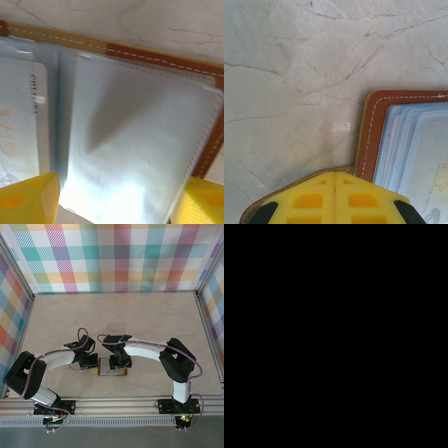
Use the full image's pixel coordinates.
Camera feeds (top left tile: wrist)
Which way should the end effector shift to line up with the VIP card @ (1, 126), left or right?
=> left
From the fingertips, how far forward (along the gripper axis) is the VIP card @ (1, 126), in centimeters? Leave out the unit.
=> 0.7
